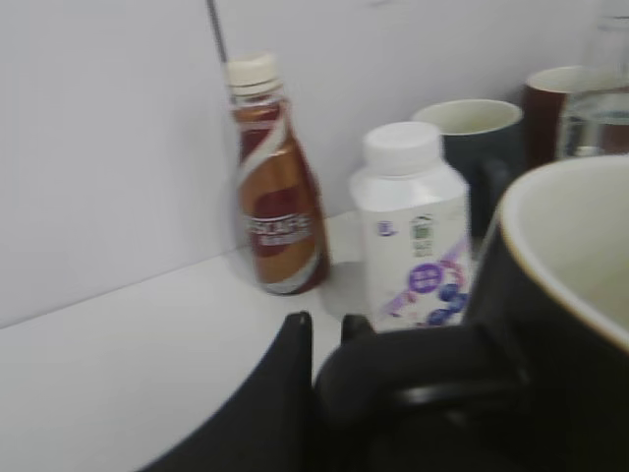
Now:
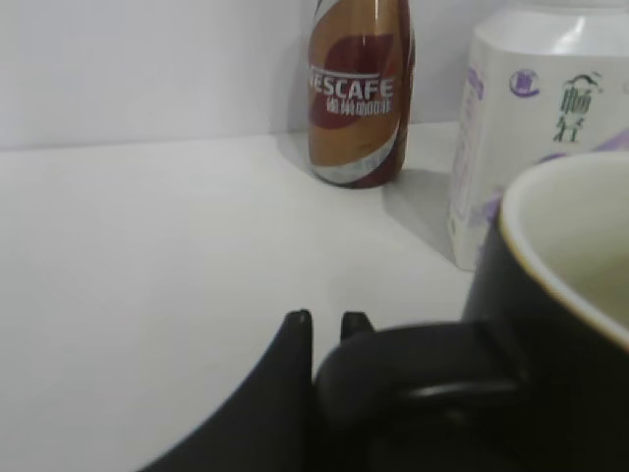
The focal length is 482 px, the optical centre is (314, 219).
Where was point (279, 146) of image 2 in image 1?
[232, 265]
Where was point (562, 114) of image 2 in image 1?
[414, 241]
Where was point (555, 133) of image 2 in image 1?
[414, 252]
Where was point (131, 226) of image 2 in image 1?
[130, 374]
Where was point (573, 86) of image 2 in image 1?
[415, 223]
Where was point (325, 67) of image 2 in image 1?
[254, 216]
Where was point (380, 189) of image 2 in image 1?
[317, 289]
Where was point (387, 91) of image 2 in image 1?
[305, 222]
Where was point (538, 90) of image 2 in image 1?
[394, 231]
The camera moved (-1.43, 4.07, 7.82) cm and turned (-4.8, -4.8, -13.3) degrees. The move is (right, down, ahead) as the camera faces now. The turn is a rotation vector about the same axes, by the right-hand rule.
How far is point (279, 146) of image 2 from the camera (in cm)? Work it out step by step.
In image 1: (232, 265)
Lens distortion: small
With the camera's turn undone = (232, 265) rotated by (4.8, 4.8, 13.3) degrees = (269, 209)
Shift in y = 209 - 146 = 63 px
Pixels from centre = 209 - 219 = -10 px
Depth = (focal length × move down - pixels from centre × move ahead) / shift = (482 × 4.07 - (-10) × 7.82) / 63 = (1961.74 - (-78.2)) / 63 = 2039.94 / 63 = 32.4 cm
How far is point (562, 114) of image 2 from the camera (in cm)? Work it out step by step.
In image 1: (414, 241)
Lens distortion: small
With the camera's turn undone = (414, 241) rotated by (4.8, 4.8, 13.3) degrees = (453, 229)
Shift in y = 229 - 114 = 115 px
Pixels from centre = 229 - 219 = 10 px
Depth = (focal length × move down - pixels from centre × move ahead) / shift = (482 × 4.07 - 10 × 7.82) / 115 = (1961.74 - 78.2) / 115 = 1883.54 / 115 = 16.4 cm
